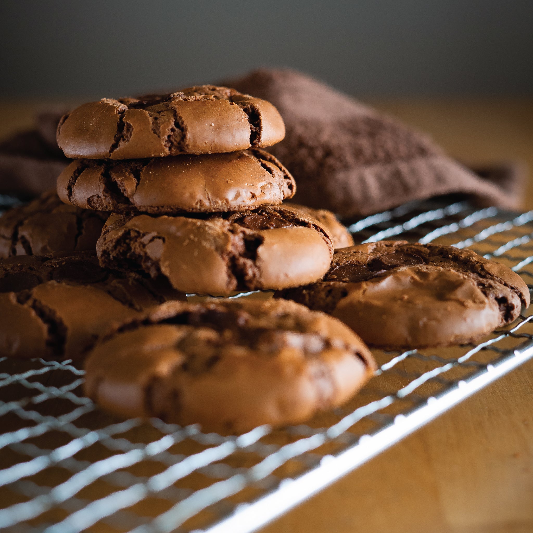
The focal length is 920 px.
How much further from the lens than the chocolate cookie seen at column 227, row 366 is the folded cloth seen at column 364, row 152?
(A) 64.7 cm
(B) 112.8 cm
(C) 21.2 cm
(D) 37.1 cm
C
Does the point at column 187, row 410 appear closer to the camera than the point at column 291, row 255 in this picture?
(A) Yes
(B) No
A
Of the two, the point at column 333, row 332 and the point at column 358, row 191, which is closest to the camera?
(A) the point at column 358, row 191
(B) the point at column 333, row 332
B
